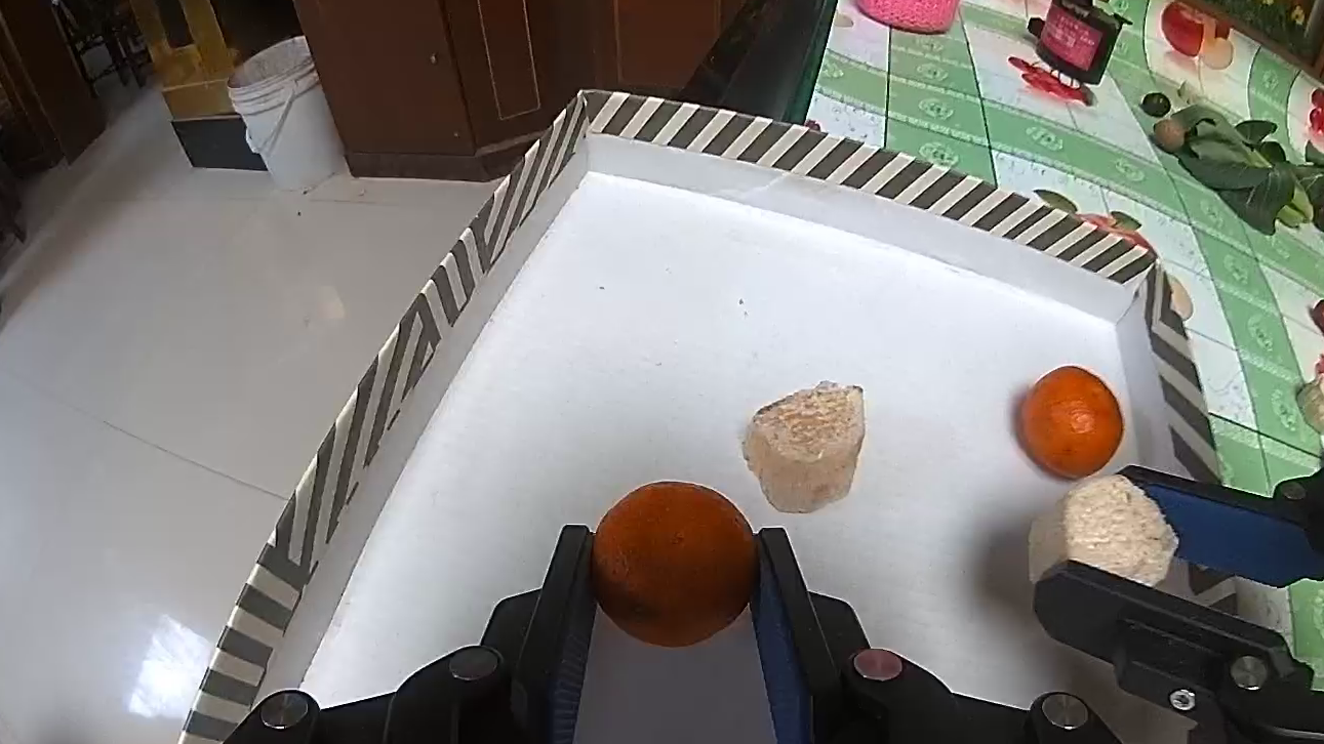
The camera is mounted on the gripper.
[request] Which edge of the image, left or right, should be trimmed inward to remove the beige chunk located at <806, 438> while keeping the tangerine located at <1068, 415>?
A. left
B. right
[reply] A.
[request] If this image were projected onto a see-through screen, is the tangerine located at <1068, 415> on the left or right for viewers on the projector's side?
A. left
B. right
[reply] B.
